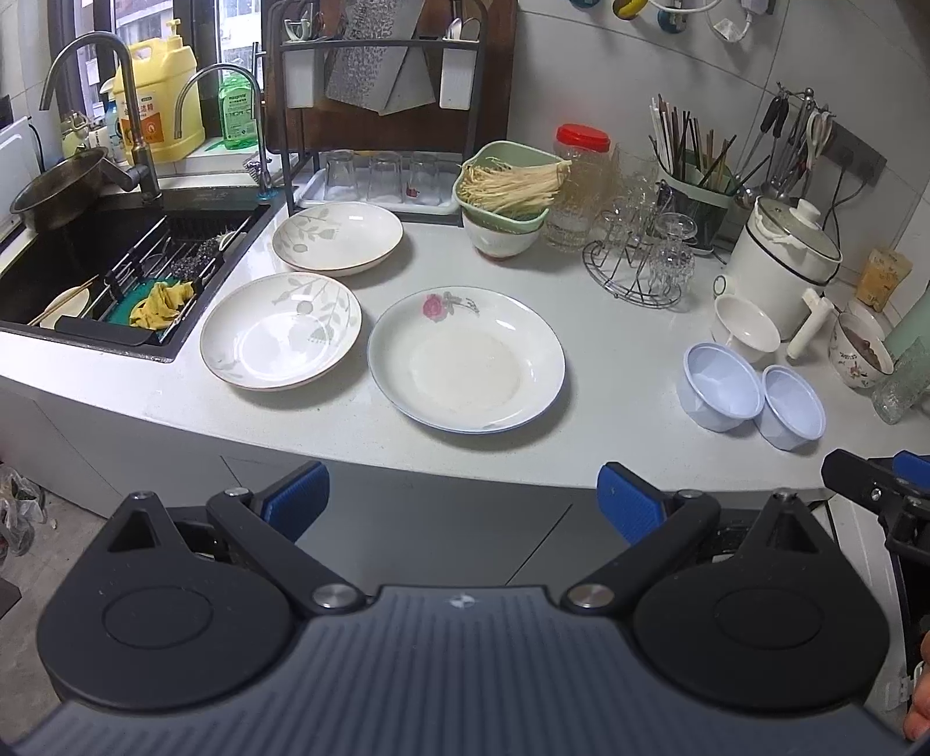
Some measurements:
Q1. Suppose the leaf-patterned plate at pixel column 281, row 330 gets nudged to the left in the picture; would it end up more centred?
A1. No.

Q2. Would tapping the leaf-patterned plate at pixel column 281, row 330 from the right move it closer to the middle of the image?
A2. No.

